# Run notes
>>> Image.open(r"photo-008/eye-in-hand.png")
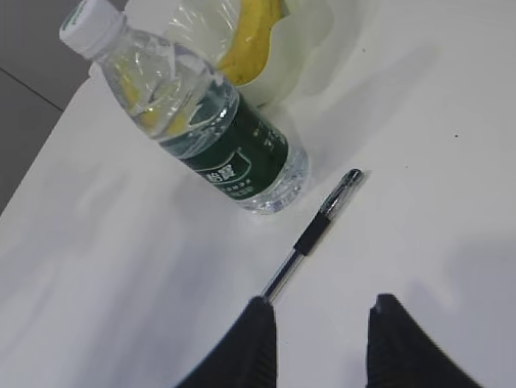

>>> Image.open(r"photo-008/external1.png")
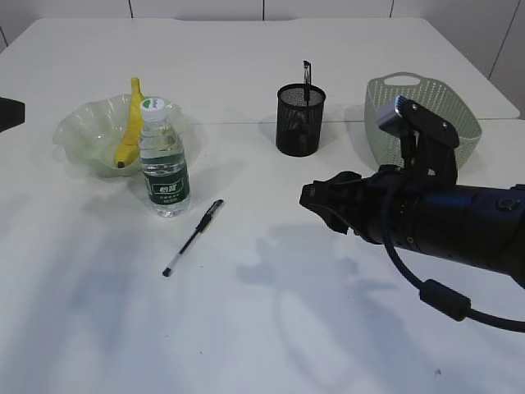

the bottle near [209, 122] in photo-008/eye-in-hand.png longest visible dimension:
179 millimeters.
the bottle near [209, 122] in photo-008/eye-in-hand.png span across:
57 millimeters.
